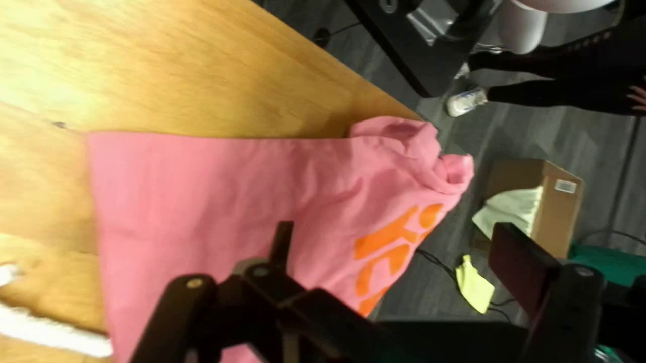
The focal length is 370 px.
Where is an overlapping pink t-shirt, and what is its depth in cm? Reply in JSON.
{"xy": [196, 194], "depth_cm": 27.4}
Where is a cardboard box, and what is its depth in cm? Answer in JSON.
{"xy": [523, 173], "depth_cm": 158.8}
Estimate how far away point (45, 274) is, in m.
0.238
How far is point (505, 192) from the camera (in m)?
1.582
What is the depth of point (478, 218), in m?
1.679
